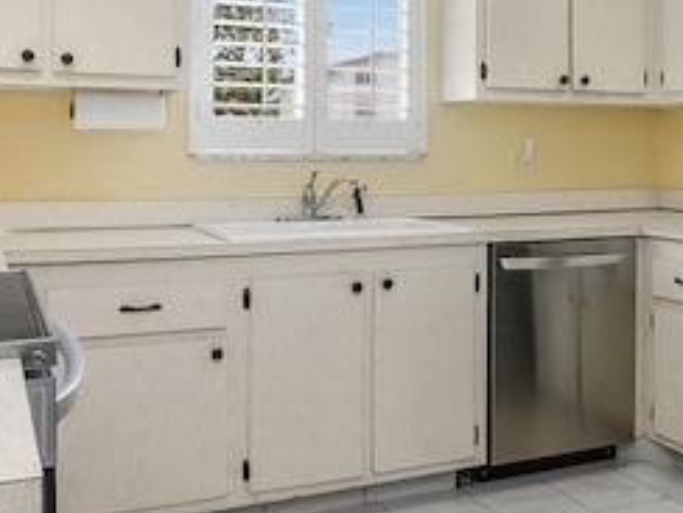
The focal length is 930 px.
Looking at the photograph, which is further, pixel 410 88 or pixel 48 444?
pixel 410 88

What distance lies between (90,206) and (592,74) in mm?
2028

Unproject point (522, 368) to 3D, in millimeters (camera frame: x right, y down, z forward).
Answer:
(656, 395, 3347)

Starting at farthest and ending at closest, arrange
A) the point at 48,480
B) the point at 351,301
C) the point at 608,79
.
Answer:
the point at 608,79, the point at 351,301, the point at 48,480

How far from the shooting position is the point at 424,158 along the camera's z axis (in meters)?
3.82

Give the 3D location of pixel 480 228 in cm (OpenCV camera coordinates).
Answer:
(53, -11, 346)

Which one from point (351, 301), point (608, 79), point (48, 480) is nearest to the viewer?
point (48, 480)

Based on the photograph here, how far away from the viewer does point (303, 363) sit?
3104mm

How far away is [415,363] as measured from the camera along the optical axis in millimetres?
3240

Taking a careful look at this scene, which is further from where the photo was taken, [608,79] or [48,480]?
[608,79]

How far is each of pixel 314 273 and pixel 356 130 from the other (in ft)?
2.76

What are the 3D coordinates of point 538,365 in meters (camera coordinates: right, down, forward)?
(0.72, 0.39, 3.36)

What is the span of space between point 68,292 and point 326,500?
1136 millimetres

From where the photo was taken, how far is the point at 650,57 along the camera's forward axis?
380 cm

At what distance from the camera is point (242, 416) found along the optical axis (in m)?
3.05

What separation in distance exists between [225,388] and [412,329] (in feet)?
2.16

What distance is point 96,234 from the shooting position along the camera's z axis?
127 inches

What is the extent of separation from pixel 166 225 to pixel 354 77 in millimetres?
932

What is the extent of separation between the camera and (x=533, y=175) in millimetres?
4016

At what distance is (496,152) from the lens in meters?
3.94

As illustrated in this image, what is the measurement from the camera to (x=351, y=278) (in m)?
3.13

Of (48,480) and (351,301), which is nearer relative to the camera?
(48,480)

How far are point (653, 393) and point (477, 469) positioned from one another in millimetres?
734
